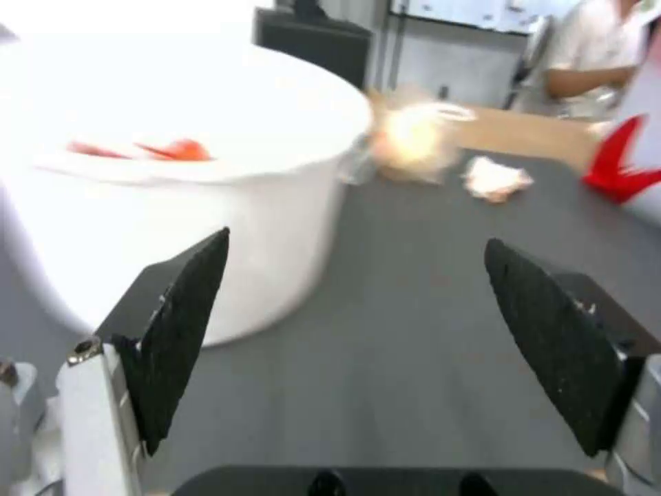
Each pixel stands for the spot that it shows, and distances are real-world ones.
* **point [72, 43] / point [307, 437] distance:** 27 cm
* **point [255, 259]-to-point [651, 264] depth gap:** 18 cm
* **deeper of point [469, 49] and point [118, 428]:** Point [469, 49]
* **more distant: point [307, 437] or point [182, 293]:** Point [307, 437]
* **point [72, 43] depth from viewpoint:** 24 cm
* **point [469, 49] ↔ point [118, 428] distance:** 347 cm
